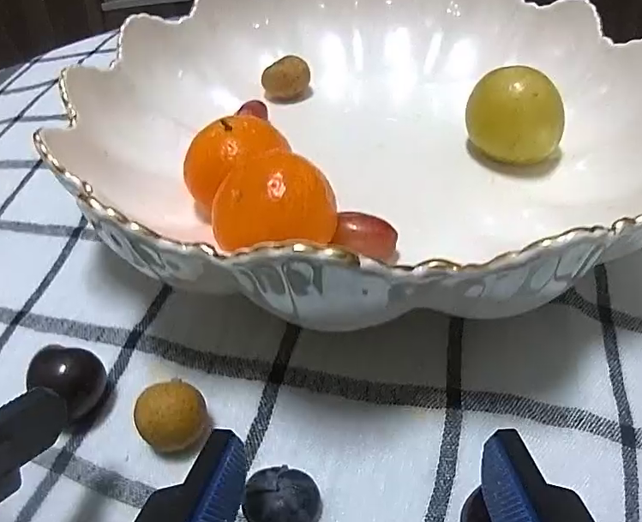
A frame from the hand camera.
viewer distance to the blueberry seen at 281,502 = 13.2 centimeters
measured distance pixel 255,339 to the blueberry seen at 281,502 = 6.9 centimeters
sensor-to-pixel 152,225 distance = 20.6 centimeters
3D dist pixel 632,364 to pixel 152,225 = 19.1 centimeters
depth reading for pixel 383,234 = 19.2 centimeters
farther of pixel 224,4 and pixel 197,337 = pixel 224,4
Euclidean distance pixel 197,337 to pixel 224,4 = 21.4 centimeters
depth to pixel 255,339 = 18.8 centimeters
